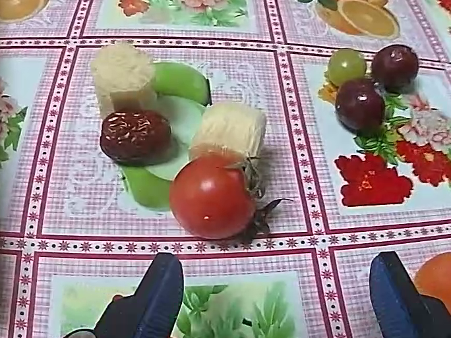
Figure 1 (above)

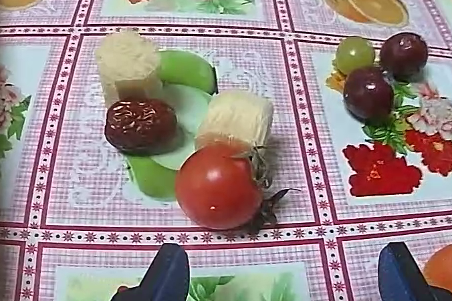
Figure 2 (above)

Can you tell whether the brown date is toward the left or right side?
Left
